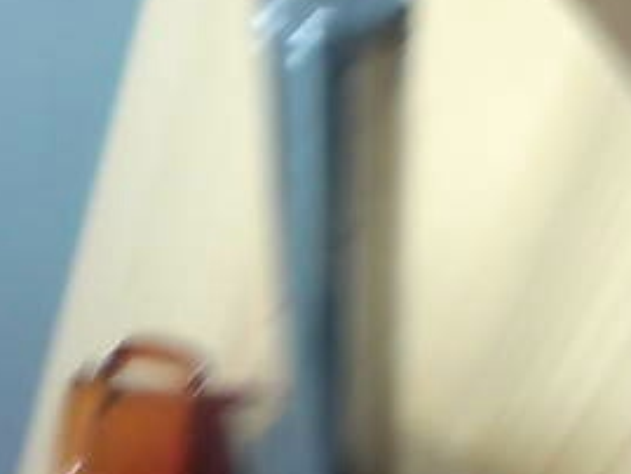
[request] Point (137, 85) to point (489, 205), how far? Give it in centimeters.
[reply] 47 centimeters
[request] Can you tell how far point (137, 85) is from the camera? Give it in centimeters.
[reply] 67 centimeters
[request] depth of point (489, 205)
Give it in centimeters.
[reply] 24 centimeters
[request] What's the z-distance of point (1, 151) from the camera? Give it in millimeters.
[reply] 2004 millimeters
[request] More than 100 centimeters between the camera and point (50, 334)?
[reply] yes
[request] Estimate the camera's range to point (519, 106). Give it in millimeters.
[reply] 229 millimeters
